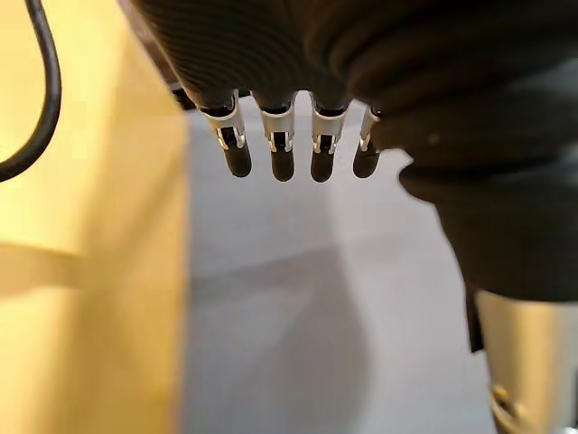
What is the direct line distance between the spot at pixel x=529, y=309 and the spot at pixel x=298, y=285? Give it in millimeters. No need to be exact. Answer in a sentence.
The actual distance between the spot at pixel x=529, y=309 and the spot at pixel x=298, y=285 is close to 635 millimeters.
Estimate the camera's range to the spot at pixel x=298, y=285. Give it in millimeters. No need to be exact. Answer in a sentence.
In camera coordinates, the spot at pixel x=298, y=285 has a depth of 687 millimeters.
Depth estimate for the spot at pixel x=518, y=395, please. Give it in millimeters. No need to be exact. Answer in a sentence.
The camera sees the spot at pixel x=518, y=395 at a depth of 89 millimeters.
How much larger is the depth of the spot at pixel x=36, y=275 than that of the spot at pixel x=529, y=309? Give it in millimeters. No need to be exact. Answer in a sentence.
The difference in camera distance, the spot at pixel x=36, y=275 minus the spot at pixel x=529, y=309, is 126 millimeters.
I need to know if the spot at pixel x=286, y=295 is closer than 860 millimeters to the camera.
yes
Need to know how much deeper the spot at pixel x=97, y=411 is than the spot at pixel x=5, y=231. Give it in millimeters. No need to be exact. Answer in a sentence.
From the viewpoint, the spot at pixel x=97, y=411 is farther than the spot at pixel x=5, y=231 by approximately 41 millimeters.
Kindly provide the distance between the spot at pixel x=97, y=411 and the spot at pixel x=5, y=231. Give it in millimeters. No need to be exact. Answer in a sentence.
The straight-line distance between the spot at pixel x=97, y=411 and the spot at pixel x=5, y=231 is 154 millimeters.
